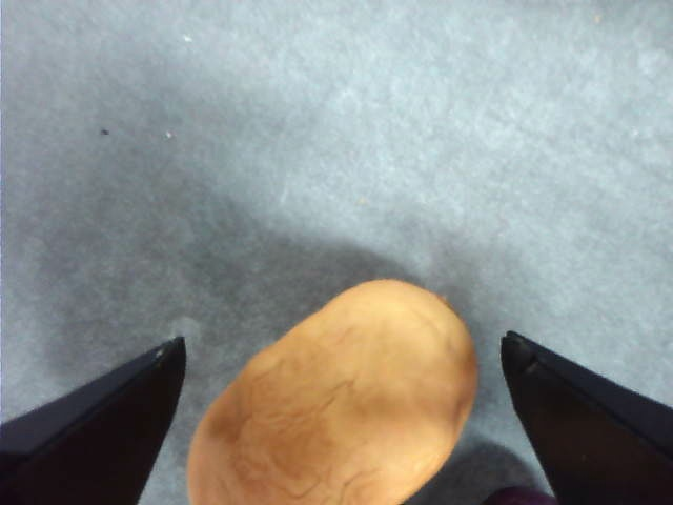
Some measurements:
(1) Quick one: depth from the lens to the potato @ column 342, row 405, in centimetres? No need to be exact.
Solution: The potato @ column 342, row 405 has a depth from the camera of 12 centimetres.
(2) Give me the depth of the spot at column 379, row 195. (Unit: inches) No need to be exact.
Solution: The z-distance from the camera to the spot at column 379, row 195 is 7 inches.
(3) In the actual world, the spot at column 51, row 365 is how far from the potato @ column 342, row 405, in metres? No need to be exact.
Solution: The estimated distance from the potato @ column 342, row 405 to the spot at column 51, row 365 is 0.15 metres.
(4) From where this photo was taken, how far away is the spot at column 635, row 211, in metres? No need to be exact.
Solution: In camera coordinates, the spot at column 635, row 211 has a depth of 0.17 metres.
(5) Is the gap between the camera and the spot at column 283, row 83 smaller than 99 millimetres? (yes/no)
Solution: No.
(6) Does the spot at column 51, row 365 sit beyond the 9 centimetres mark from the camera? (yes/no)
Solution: Yes.
